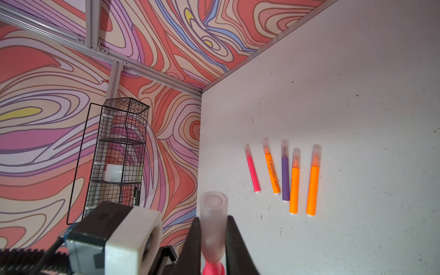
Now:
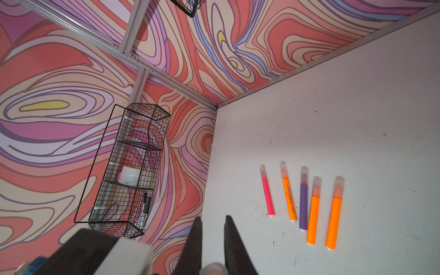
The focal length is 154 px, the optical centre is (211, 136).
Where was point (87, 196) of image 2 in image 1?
[77, 198]
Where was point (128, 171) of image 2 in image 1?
[112, 168]
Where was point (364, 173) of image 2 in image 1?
[339, 137]
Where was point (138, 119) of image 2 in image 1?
[118, 115]
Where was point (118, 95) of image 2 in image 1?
[94, 93]
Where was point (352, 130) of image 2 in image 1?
[326, 96]
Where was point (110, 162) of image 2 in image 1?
[95, 162]
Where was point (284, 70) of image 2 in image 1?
[260, 43]
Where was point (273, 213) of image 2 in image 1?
[259, 189]
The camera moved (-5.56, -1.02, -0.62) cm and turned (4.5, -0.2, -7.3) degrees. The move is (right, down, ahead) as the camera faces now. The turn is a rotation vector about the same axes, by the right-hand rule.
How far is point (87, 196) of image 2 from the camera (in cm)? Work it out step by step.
Same point in image 1: (77, 198)
Lens distortion: small, but non-square pixels can throw off triangulation
Estimated depth ≈ 47.8 cm
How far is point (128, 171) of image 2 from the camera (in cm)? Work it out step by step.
Same point in image 1: (112, 168)
Lens distortion: small
Corrected for the turn = (112, 168) rotated by (-4.5, 0.2, 7.3) degrees = (107, 168)
Disparity in x = 107 - 128 = -21 px
Pixels from centre = 107 - 211 = -104 px
Depth = (focal length · move right - pixels from centre · move ahead) / disparity = (154 · (-5.56) - (-104) · (-0.62)) / (-21) = (-856.24 - 64.48) / (-21) = -920.72 / (-21) = 43.8 cm
